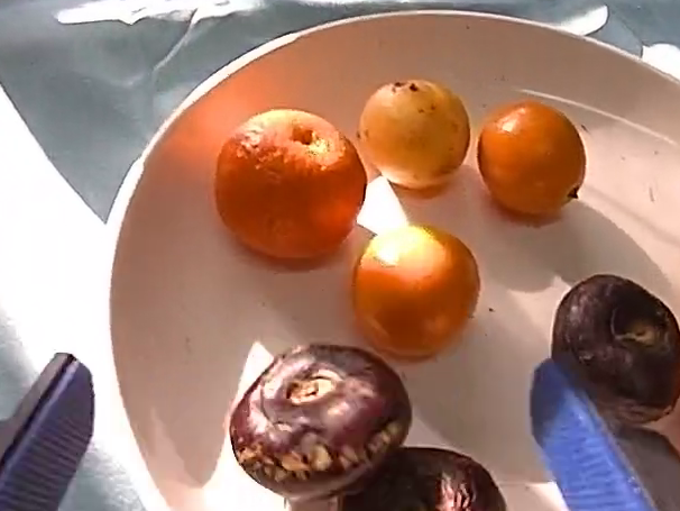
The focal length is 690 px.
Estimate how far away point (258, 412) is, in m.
0.160
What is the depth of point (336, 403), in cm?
15.6
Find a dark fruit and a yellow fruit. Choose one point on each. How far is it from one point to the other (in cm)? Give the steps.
Dark fruit: at (324, 414), depth: about 15.4 cm
Yellow fruit: at (412, 126), depth: about 22.2 cm
Offset across the image: about 7.8 cm
Depth offset = 22.2 - 15.4 = 6.8 cm
Straight-line distance = sqrt(offset across the image^2 + depth offset^2) = sqrt(7.8^2 + 6.8^2) = 10.3 cm
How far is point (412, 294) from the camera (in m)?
0.178
